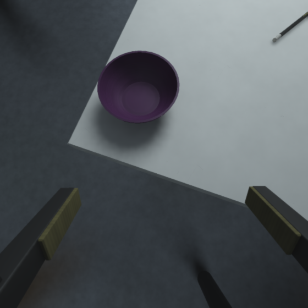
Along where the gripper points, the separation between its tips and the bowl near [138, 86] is 206 mm.
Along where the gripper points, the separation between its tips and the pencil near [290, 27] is 259 mm.
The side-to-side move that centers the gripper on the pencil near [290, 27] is 242 mm to the right.
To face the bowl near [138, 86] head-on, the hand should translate 27 mm to the left and 62 mm up.
